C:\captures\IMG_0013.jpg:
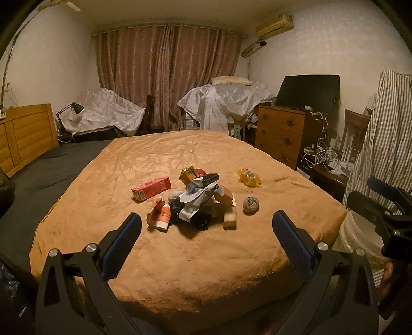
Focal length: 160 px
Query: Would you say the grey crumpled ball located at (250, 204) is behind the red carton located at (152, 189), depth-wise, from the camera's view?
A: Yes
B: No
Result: B
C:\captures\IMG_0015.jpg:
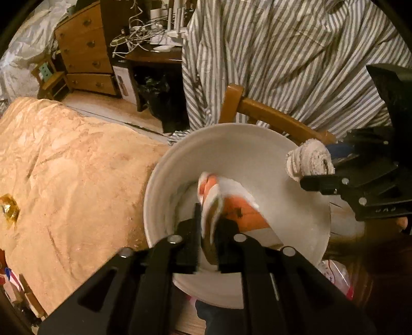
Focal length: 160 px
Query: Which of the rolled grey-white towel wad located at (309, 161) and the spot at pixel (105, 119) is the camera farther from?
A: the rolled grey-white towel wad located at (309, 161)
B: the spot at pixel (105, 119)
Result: B
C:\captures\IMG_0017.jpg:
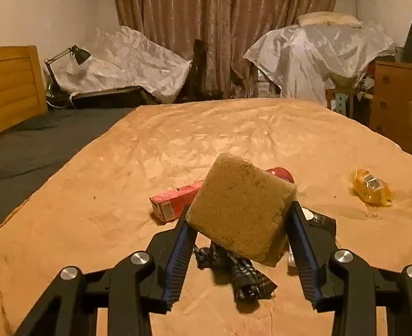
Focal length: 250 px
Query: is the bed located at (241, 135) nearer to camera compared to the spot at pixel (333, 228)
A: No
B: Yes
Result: A
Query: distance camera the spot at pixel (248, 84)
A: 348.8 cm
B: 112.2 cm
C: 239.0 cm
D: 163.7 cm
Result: C
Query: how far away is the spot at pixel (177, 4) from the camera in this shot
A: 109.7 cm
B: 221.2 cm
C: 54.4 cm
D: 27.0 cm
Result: B
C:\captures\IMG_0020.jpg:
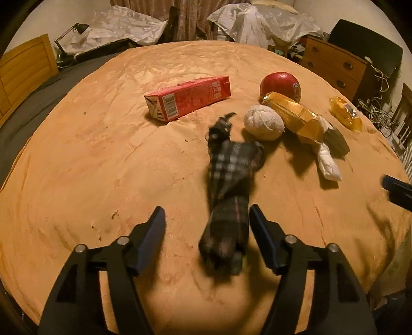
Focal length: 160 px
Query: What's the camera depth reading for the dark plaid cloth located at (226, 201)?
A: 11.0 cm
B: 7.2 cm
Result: A
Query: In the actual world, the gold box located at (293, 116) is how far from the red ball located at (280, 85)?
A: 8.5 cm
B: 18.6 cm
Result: A
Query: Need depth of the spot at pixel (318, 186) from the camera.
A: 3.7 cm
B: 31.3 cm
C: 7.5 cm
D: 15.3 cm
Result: D
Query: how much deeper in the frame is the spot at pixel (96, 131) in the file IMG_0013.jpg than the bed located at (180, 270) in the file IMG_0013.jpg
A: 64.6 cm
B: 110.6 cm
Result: B
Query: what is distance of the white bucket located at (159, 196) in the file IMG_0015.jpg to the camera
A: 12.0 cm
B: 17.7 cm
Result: B
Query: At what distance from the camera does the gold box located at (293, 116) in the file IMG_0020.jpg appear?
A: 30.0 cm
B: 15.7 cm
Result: B
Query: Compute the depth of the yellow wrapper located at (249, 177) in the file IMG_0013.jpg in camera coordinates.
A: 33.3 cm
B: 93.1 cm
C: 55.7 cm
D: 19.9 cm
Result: C
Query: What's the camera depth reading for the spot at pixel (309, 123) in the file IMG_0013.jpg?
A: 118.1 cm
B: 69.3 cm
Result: A
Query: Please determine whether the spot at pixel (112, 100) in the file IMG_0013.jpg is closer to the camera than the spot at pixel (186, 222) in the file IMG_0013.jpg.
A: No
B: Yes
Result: A
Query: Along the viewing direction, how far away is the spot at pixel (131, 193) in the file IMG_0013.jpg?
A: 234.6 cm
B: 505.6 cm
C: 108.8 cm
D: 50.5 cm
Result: D
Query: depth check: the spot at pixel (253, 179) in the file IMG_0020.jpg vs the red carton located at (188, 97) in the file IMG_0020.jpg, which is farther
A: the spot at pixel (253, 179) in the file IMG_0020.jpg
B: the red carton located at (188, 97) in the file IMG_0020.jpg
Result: B
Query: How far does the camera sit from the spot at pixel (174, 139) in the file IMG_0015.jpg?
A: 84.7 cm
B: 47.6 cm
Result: A
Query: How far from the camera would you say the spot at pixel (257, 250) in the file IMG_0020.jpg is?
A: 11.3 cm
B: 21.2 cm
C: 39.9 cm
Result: A
